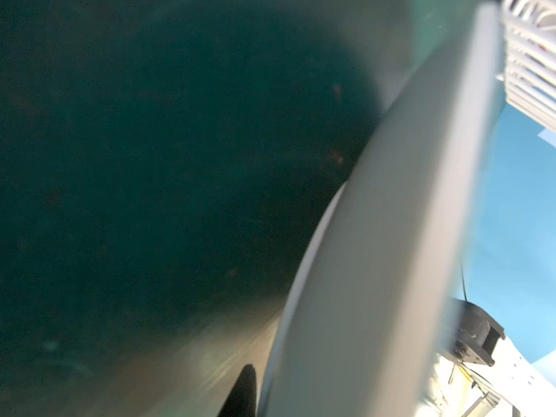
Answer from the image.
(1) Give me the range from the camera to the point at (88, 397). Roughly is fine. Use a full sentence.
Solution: The point at (88, 397) has a depth from the camera of 6 cm.
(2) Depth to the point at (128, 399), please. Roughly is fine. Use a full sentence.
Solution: From the viewpoint of this photo, the point at (128, 399) is 7 cm away.
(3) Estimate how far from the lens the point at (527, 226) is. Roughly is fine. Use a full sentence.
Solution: The point at (527, 226) sits 54 cm from the camera.
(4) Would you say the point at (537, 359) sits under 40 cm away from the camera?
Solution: Nope.
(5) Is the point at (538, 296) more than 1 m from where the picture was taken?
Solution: Nope.
